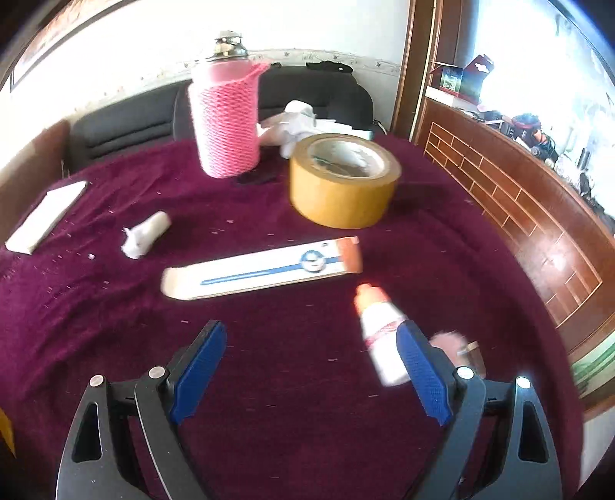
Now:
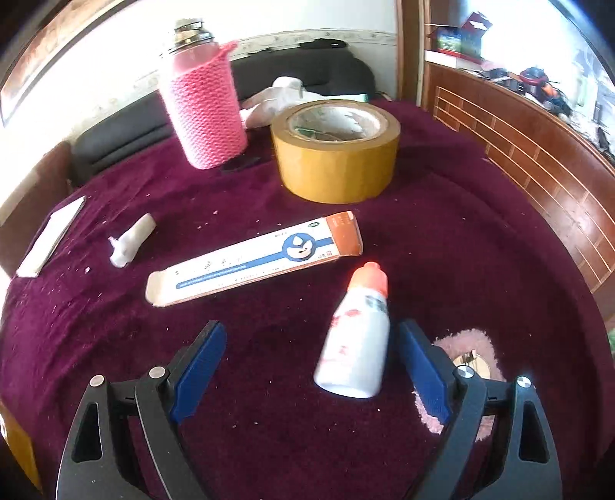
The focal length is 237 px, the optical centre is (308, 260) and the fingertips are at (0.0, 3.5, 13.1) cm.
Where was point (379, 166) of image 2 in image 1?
[380, 201]
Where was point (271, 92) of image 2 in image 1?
[288, 116]
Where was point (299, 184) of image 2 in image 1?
[310, 208]
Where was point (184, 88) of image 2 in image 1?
[215, 99]
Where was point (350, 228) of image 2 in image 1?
[354, 251]
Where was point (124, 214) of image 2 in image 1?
[133, 207]
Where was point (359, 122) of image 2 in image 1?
[365, 158]
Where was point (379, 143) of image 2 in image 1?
[383, 182]
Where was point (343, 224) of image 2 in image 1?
[348, 247]
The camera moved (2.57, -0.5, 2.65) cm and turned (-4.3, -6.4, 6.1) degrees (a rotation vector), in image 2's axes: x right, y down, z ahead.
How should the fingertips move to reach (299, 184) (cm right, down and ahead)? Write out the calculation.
In image 1: (310, 208)
Lens distortion: small
Without the rotation = (310, 208) rotated by (4.3, 6.4, -6.1) degrees = (330, 187)
Disparity in x = 330 - 299 = 31 px
Pixels from centre = 330 - 308 = 22 px
Depth = (focal length * move right - pixels from centre * move ahead) / disparity = (237 * 2.57 - 22 * 2.65) / 31 = (609.09 - 58.3) / 31 = 550.79 / 31 = 17.8 cm
Right of the camera ≈ -0.7 cm
Down from the camera ≈ -5.9 cm
Offset = (right, down, depth) - fingertips = (-0.7, -5.9, 17.8) - (0.0, 3.5, 13.1) = (-0.7, -9.4, 4.7) cm
Between the fingers? no
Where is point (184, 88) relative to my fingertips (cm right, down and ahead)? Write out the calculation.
In image 1: (215, 99)
Lens distortion: too large to triangulate
Depth ≈ 15.5 cm
Right of the camera ≈ -11.6 cm
Down from the camera ≈ -16.2 cm
Offset = (right, down, depth) - fingertips = (-11.6, -16.2, 15.5) - (0.0, 3.5, 13.1) = (-11.6, -19.7, 2.4) cm
Between the fingers? no
